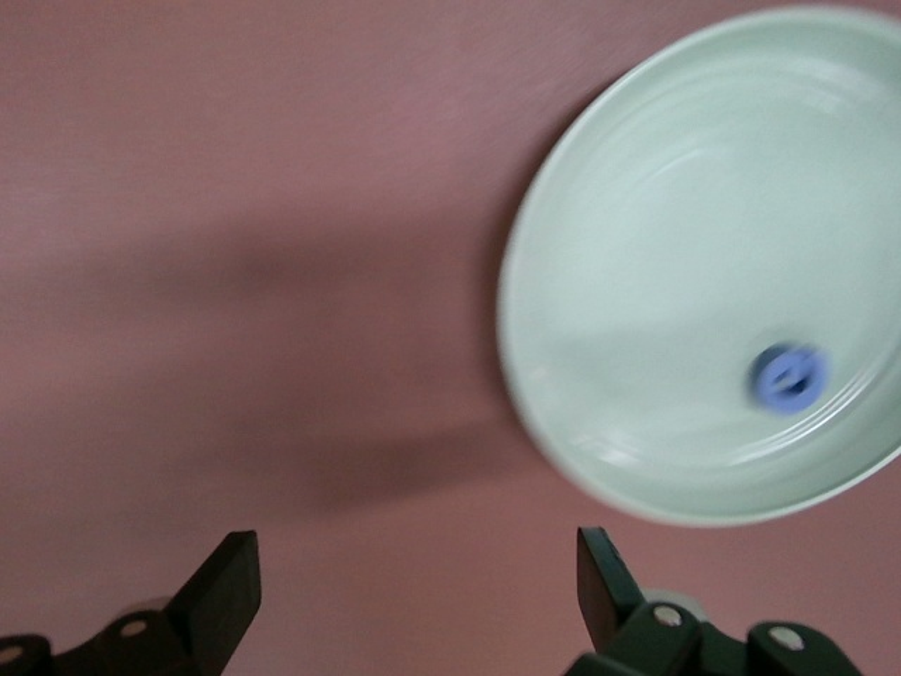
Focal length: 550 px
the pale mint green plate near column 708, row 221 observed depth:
21.9 cm
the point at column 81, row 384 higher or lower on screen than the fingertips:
higher
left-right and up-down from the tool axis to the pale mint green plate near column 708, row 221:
11.4 cm right, then 10.0 cm up
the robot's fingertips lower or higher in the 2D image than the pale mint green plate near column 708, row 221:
lower
